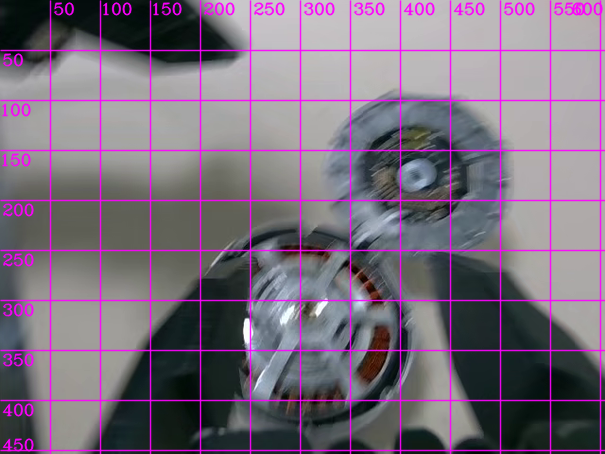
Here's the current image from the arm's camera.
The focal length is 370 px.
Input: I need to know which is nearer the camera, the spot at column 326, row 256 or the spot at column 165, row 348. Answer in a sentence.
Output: Between the spot at column 326, row 256 and the spot at column 165, row 348, the one closer to the camera is the spot at column 165, row 348.
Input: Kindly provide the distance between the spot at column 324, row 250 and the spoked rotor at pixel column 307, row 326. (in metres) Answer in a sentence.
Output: The spoked rotor at pixel column 307, row 326 lies at a distance from the spot at column 324, row 250 of about 0.038 metres.
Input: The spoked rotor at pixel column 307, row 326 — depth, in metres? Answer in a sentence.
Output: From the lens, the spoked rotor at pixel column 307, row 326 is about 0.158 metres away.
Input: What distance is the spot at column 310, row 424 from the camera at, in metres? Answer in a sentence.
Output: The camera sees the spot at column 310, row 424 at a depth of 0.139 metres.
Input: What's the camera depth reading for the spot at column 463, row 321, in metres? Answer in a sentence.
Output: The distance from the camera to the spot at column 463, row 321 is 0.083 metres.
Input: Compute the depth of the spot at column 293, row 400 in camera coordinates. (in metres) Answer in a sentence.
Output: In camera coordinates, the spot at column 293, row 400 has a depth of 0.141 metres.
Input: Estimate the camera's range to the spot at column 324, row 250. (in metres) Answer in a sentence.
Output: The spot at column 324, row 250 is at a depth of 0.180 metres.
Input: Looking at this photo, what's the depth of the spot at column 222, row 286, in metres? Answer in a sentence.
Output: Looking through the camera, the spot at column 222, row 286 is about 0.081 metres away.
